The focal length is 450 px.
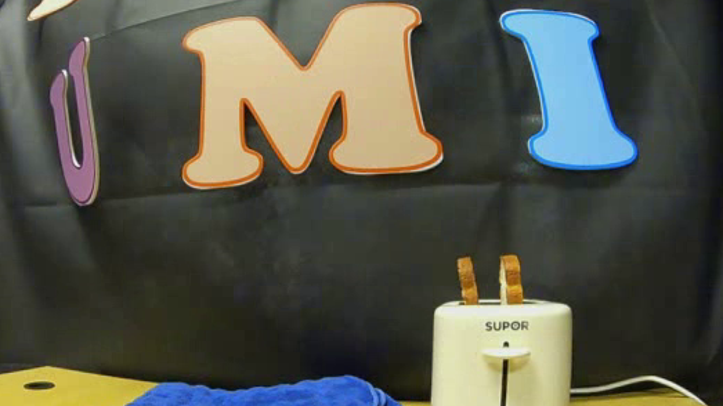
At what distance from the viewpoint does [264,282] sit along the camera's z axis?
64.4 centimetres

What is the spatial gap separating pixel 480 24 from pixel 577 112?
0.228m

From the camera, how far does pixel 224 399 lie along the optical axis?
490 mm

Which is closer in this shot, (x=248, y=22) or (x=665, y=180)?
(x=665, y=180)

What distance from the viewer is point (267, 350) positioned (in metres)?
0.636

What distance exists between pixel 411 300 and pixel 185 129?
0.476 metres

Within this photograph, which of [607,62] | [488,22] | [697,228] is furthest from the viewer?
[488,22]

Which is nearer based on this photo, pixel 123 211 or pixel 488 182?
pixel 488 182

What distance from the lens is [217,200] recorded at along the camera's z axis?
662mm

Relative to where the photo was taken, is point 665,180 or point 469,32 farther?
point 469,32

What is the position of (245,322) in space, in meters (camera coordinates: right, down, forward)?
(-0.182, 0.209, 0.644)

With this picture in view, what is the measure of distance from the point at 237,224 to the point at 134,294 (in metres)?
0.246

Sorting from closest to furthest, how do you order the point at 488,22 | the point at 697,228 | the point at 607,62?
the point at 697,228, the point at 607,62, the point at 488,22

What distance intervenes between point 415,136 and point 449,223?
0.499 feet

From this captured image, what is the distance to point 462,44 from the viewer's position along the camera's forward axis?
2.172 feet

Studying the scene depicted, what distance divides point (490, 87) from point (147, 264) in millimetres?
640

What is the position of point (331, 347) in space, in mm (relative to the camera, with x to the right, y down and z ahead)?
(-44, 244, 621)

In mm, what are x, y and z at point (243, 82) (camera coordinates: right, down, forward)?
(-184, -230, 678)

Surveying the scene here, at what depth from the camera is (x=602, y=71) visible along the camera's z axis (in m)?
0.607

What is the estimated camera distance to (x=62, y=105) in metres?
0.752

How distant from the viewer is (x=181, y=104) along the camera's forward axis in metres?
0.692

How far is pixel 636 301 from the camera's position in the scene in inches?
20.87

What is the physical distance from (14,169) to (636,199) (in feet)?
3.926
